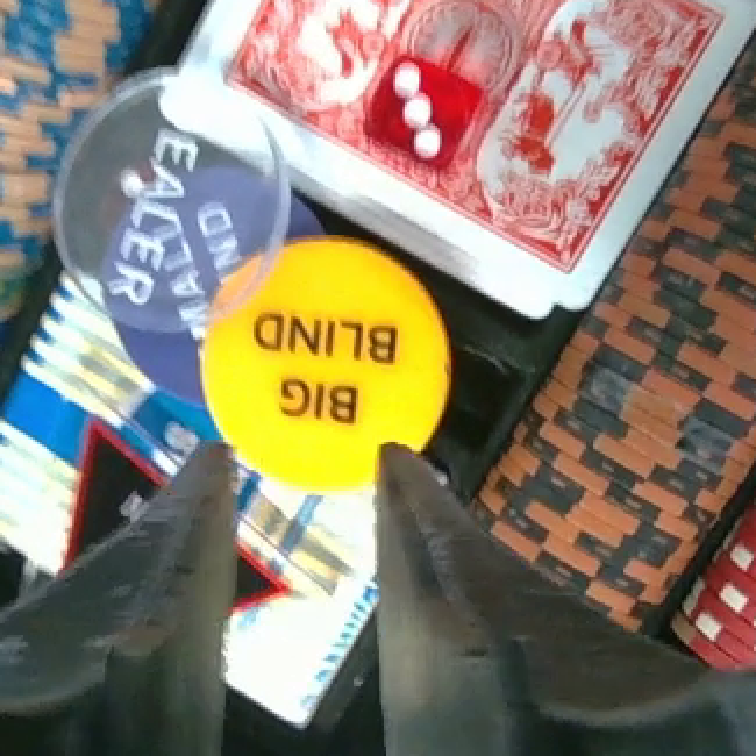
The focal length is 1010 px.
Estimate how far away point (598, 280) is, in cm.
18.6
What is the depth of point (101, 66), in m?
0.20
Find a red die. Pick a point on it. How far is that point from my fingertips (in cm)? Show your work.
Where the fingertips would meet: at (304, 461), depth ≈ 14.9 cm
Red die: at (426, 96), depth ≈ 17.3 cm
Ahead = object depth - fingertip depth = 17.3 - 14.9 = 2.4 cm
Right of the fingertips ≈ 2.1 cm
Down from the fingertips ≈ -6.0 cm
Total distance = √(ahead² + right² + down²) = √(2.4² + 2.1² + (-6.0)²) = 6.8 cm
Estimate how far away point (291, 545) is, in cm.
20.6
